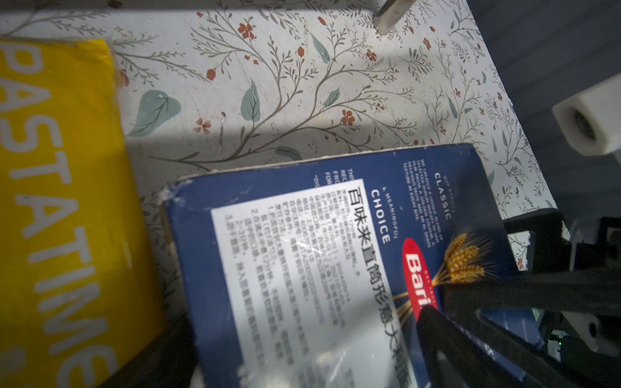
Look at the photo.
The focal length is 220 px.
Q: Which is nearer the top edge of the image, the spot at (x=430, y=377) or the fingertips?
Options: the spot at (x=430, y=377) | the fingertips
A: the fingertips
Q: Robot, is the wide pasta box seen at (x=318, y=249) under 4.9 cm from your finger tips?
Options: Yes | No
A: Yes
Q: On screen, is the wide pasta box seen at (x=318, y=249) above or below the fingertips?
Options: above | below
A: above
